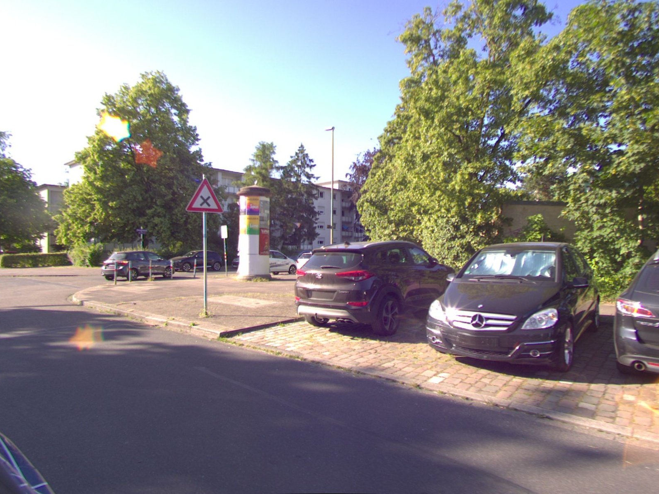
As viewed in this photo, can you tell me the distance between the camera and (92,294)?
44.5 feet

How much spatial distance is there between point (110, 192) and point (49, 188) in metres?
53.0

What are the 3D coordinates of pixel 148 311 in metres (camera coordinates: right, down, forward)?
(-4.32, 1.50, 9.87)

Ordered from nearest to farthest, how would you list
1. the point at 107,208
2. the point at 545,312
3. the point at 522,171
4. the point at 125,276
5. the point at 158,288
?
1. the point at 545,312
2. the point at 522,171
3. the point at 158,288
4. the point at 125,276
5. the point at 107,208

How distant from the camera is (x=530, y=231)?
11301 mm

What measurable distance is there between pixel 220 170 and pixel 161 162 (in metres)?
21.5

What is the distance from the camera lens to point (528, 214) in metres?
12.2

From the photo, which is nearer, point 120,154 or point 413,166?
point 413,166

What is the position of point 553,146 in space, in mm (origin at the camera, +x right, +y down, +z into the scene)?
(5027, -2195, 9184)

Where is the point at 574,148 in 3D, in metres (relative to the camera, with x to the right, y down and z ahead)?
(5.63, -2.19, 9.39)

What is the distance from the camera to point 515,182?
12.9m

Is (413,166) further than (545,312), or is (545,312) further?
(413,166)

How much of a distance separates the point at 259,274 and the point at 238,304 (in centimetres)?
780

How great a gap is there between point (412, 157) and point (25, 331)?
38.0ft

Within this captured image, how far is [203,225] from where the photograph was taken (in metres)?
38.0

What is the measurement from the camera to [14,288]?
56.1 feet

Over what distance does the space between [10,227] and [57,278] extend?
27027mm

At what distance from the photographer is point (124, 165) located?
129 feet

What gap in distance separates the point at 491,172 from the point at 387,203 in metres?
5.21

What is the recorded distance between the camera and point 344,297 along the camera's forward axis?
6.75 metres

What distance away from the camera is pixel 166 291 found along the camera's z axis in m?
14.2

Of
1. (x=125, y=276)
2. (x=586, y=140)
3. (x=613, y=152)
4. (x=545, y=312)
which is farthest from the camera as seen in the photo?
(x=125, y=276)

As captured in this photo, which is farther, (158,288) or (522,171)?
(158,288)
